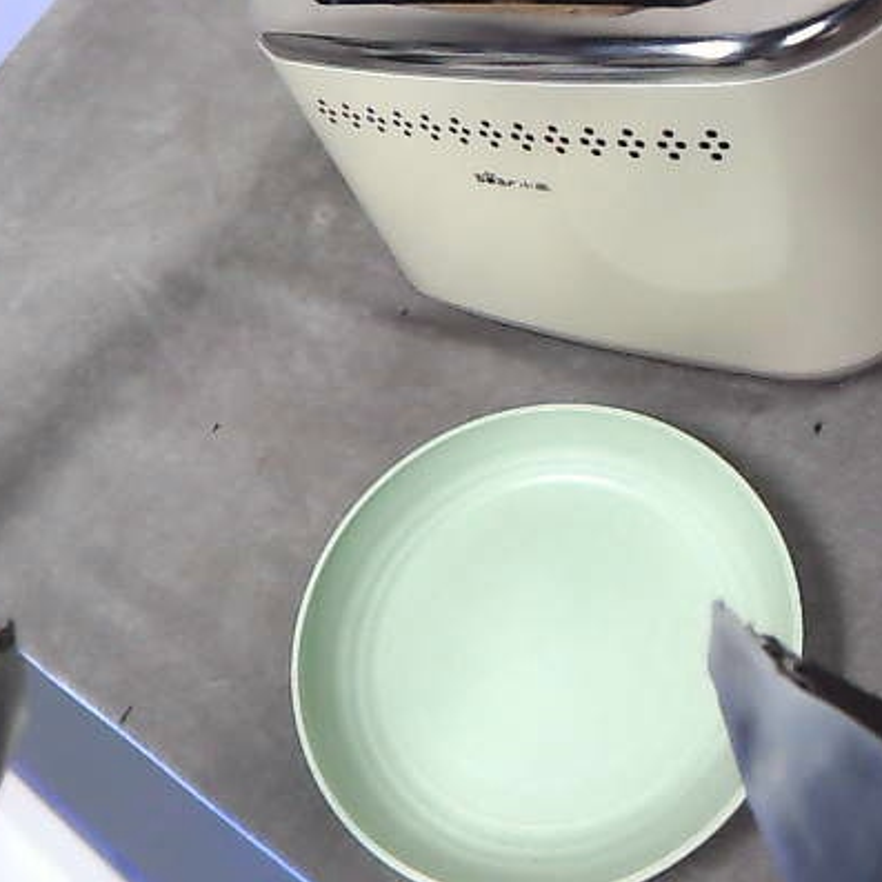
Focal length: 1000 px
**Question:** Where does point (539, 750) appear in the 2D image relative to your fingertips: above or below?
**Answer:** below

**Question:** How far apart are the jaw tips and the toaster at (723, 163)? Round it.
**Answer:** about 24 cm

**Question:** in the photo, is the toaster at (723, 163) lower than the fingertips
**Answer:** no

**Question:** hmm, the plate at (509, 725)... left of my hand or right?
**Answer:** right

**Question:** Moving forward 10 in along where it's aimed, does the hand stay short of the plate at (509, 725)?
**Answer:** no

